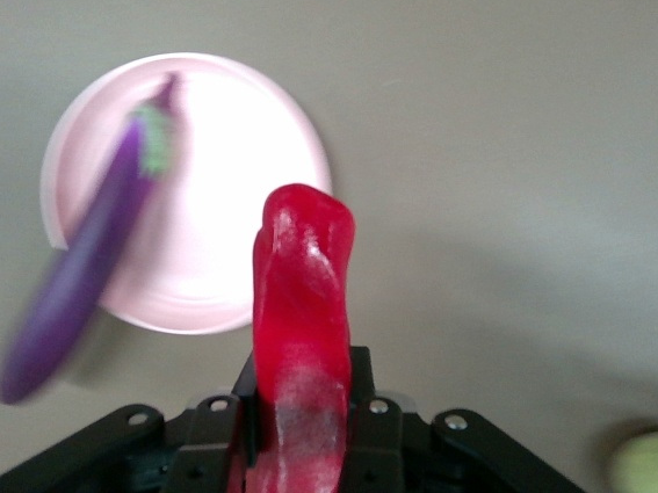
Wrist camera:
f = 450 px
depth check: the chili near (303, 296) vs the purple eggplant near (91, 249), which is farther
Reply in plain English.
Of the chili near (303, 296) and the purple eggplant near (91, 249), the one farther from the camera is the purple eggplant.
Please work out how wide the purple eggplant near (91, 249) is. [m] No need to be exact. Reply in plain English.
The real-world width of the purple eggplant near (91, 249) is close to 0.03 m.
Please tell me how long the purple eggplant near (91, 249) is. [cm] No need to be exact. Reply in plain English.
The length of the purple eggplant near (91, 249) is about 23 cm.
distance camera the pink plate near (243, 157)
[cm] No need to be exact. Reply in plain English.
The estimated depth of the pink plate near (243, 157) from the camera is 33 cm.
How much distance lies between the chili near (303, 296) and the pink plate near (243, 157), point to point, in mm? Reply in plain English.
The chili near (303, 296) and the pink plate near (243, 157) are 227 mm apart.
